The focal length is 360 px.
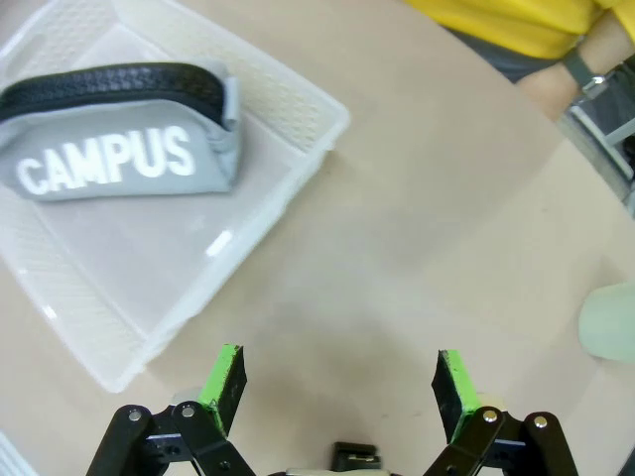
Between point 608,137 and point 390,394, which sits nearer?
point 390,394

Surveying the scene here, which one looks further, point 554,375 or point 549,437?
point 554,375

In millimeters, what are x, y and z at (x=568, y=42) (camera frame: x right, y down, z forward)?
(273, -224, 277)

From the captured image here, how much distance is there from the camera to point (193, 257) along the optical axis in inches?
9.97

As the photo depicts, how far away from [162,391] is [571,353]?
34.9 cm

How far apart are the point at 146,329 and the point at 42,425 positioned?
0.514ft

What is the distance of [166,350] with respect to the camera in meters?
0.242

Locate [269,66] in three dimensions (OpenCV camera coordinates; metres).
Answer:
(-0.030, -0.109, 0.198)

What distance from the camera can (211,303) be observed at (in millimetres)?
250

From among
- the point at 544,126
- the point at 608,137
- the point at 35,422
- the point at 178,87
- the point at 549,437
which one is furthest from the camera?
the point at 608,137

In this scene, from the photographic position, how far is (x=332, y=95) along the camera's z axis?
281mm

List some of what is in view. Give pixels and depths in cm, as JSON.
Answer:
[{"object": "pale green cup", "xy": [610, 319], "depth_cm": 22.5}, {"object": "watch", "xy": [580, 67], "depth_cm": 29.0}]

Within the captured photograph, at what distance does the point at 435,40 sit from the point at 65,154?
34.2 cm

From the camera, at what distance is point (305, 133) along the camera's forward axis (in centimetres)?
24.2

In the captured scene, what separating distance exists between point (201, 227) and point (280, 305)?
82 mm

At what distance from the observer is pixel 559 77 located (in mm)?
316

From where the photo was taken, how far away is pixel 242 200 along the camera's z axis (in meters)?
0.262

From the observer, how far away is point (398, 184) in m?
0.272
